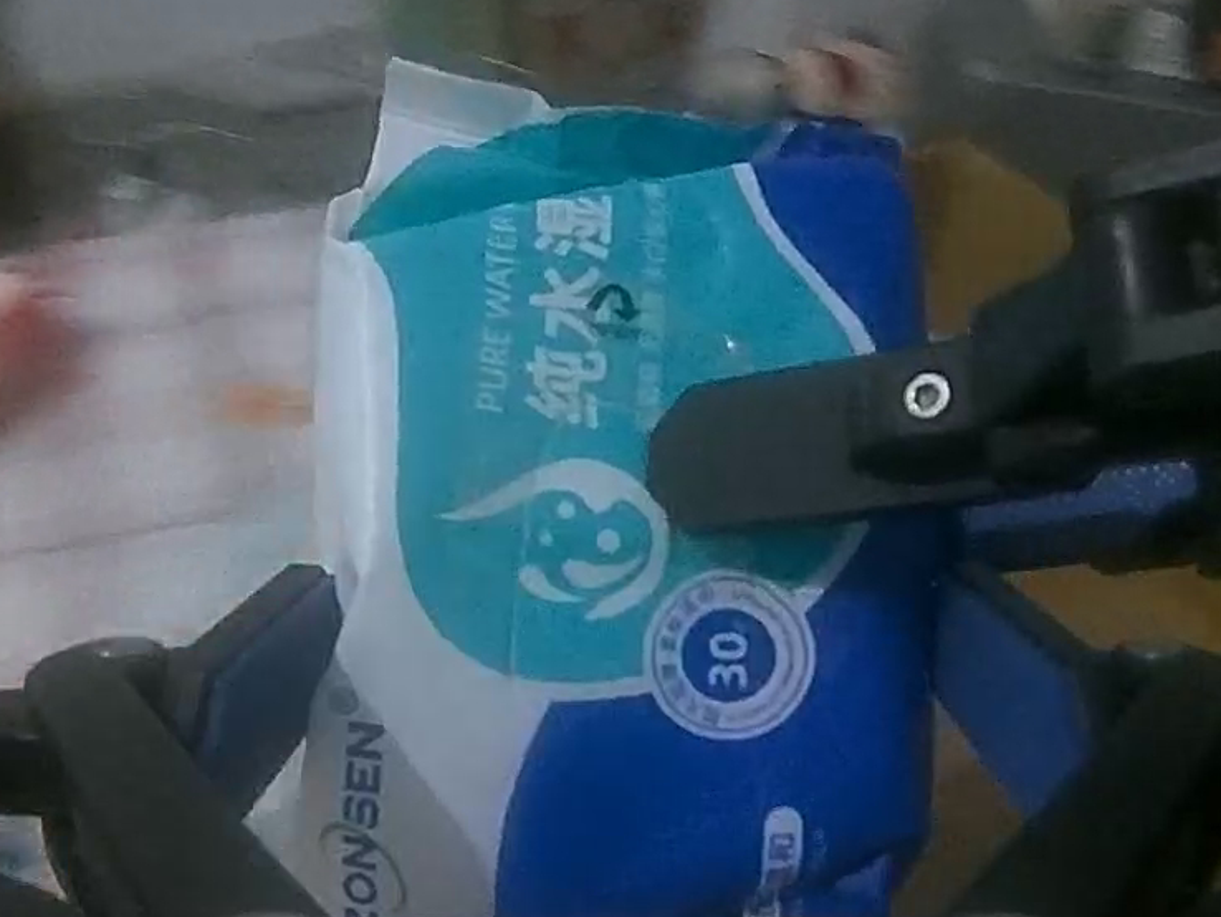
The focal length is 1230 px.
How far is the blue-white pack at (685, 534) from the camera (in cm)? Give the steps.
Physical span ≈ 7.3 cm
Opposite edges: (317, 506), (941, 555)
Span in the image = √((941 - 317)² + (555 - 506)²) = 626 px
Depth = focal length · physical span / span in the image = 1230 · 7.3 / 626 = 14.3 cm
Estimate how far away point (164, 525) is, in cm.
45.4
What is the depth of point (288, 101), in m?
1.84
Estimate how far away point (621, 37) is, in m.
1.84
